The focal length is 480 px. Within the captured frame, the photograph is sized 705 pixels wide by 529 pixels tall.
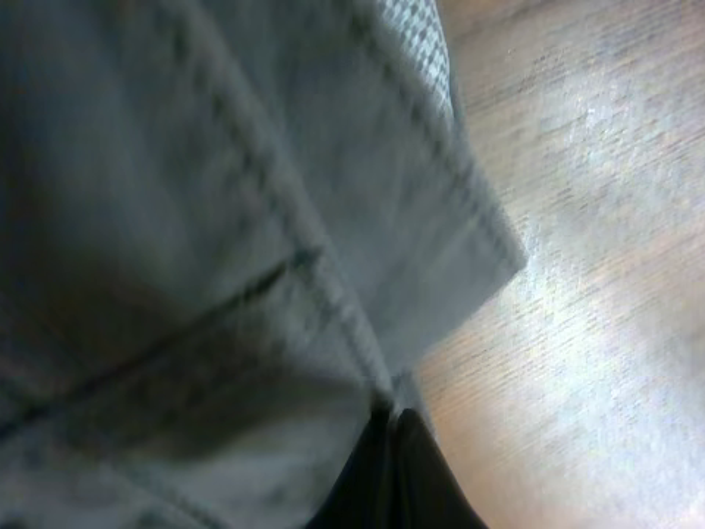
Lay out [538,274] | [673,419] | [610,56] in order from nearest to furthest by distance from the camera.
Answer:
[610,56] → [538,274] → [673,419]

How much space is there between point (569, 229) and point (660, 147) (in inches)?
1.09

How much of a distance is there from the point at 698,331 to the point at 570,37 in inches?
4.19

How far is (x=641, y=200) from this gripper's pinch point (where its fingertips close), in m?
0.078

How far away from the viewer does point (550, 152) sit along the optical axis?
94 millimetres

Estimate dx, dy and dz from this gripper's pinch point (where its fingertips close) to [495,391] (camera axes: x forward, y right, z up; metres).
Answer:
(0.031, 0.030, 0.000)

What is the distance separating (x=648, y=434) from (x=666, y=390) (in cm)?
2.0

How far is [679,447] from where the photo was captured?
16.7cm

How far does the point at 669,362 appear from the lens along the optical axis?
0.459 ft

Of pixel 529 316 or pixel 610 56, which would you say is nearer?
pixel 610 56

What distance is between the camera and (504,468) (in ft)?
0.458

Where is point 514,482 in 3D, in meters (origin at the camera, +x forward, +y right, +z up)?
(0.144, 0.051, -0.068)

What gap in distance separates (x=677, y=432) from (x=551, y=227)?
0.386 ft

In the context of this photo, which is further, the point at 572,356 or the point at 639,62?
the point at 572,356

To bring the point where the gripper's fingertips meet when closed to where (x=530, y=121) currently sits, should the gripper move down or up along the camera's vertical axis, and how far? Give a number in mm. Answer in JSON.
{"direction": "up", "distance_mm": 62}

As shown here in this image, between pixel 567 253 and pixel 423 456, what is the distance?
2.46 inches

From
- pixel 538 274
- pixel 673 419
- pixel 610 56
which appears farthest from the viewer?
pixel 673 419

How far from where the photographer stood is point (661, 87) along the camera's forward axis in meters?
0.095

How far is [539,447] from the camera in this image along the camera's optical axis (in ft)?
0.458

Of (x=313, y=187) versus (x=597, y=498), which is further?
(x=597, y=498)

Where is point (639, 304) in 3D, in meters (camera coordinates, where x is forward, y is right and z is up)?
(0.123, 0.079, -0.011)

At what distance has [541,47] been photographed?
8.4 centimetres

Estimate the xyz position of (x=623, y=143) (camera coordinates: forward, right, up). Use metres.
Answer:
(0.098, 0.059, 0.026)

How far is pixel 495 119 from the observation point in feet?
0.290

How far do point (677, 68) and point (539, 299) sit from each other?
0.191 ft

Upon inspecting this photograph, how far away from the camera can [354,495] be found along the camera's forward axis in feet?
0.204
